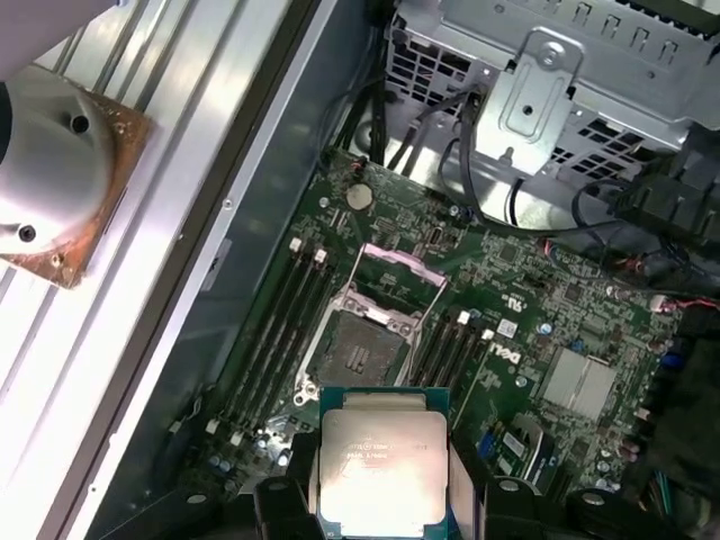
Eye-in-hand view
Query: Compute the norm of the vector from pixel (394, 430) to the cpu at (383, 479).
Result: 17 millimetres
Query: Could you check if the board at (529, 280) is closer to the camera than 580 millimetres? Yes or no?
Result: yes
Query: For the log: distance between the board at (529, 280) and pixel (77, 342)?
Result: 368 millimetres
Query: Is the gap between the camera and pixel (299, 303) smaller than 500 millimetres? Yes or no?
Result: yes
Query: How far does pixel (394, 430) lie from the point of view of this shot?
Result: 150 millimetres
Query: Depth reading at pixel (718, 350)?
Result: 294 millimetres
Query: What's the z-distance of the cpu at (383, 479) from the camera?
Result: 149 millimetres
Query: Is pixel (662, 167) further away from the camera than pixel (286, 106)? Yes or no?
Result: yes
